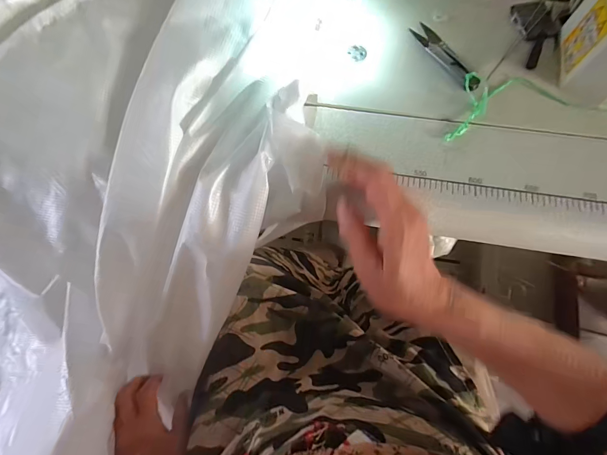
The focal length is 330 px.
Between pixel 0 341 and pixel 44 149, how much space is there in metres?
0.32

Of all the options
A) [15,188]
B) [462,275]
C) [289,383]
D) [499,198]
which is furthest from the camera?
[462,275]

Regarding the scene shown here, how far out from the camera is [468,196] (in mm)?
292

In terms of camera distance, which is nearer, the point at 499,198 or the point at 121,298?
the point at 499,198

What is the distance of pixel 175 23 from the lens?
0.32 meters

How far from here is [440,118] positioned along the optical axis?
1.054 feet

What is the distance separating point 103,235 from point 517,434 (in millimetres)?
405

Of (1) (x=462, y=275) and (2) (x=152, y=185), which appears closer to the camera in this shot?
(2) (x=152, y=185)

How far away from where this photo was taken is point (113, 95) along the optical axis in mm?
311

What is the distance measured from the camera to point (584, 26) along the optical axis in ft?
0.99

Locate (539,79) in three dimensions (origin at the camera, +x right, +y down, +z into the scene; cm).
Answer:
(23.9, -14.9, 32.9)

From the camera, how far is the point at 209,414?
0.38 metres

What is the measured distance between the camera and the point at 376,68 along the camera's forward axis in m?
0.35

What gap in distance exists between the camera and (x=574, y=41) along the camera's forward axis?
0.31 metres

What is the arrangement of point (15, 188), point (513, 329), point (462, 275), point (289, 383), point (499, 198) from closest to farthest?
point (513, 329)
point (499, 198)
point (15, 188)
point (289, 383)
point (462, 275)

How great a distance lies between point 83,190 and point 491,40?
1.443 ft

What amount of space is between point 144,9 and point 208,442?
47.5cm

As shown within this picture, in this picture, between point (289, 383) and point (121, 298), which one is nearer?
point (121, 298)

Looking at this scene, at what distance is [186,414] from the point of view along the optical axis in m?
0.41

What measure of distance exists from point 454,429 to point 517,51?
398 millimetres

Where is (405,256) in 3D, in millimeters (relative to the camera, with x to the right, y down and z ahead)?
(74, 21, 234)

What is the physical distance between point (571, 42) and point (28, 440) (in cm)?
75.5

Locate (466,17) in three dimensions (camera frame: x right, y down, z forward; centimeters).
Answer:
(17.6, -22.7, 35.1)
